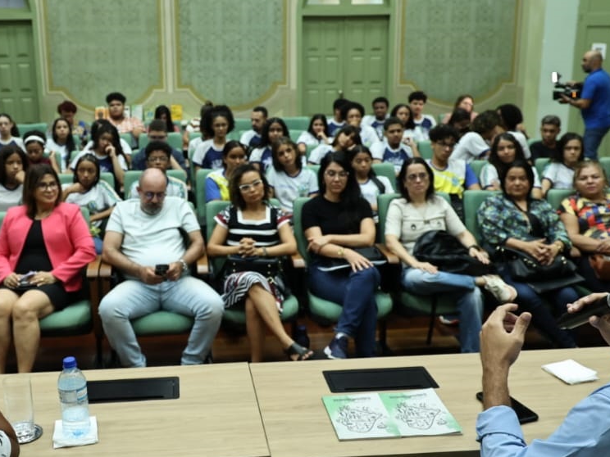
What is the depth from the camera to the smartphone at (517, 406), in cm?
195.5
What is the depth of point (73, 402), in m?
1.98
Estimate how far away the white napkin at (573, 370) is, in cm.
219.5
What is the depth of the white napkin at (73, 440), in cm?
188.5
